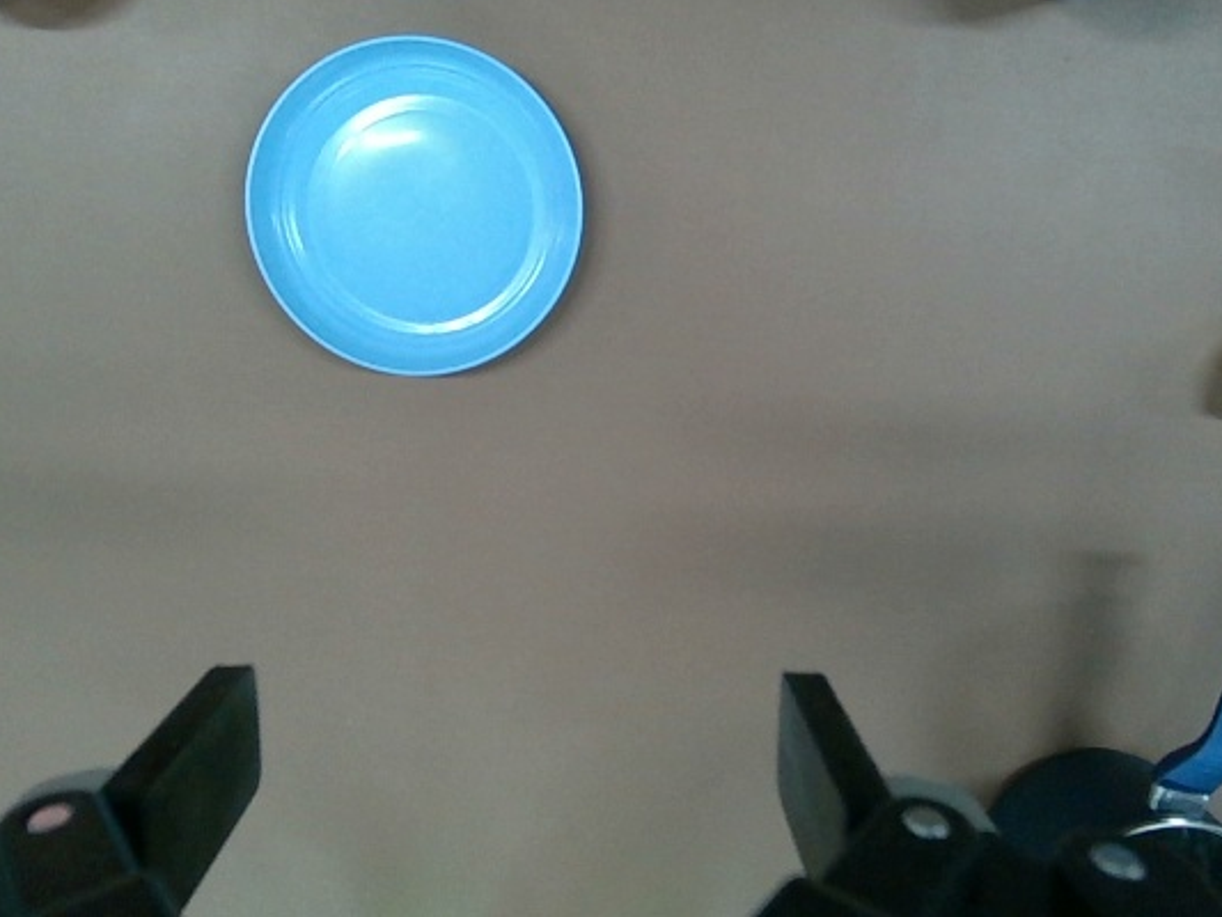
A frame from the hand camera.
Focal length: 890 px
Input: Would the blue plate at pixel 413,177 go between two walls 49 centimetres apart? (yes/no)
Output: yes
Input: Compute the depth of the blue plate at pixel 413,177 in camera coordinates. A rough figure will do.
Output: ~54 centimetres
